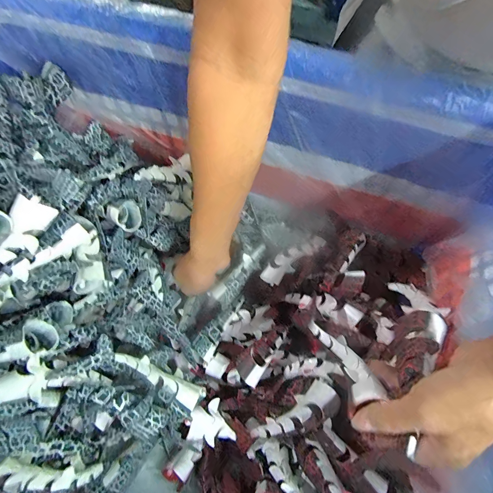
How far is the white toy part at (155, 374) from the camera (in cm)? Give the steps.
Edge pixels: (115, 353), (194, 408)
Actual size ~ 14.3 cm
Apparent size = sqrt((194 - 115)**2 + (408 - 353)**2) = 96 px
Focal length ~ 300 px
Depth = focal length * actual size / apparent size = 300 * 14.3 / 96 = 44.7 cm
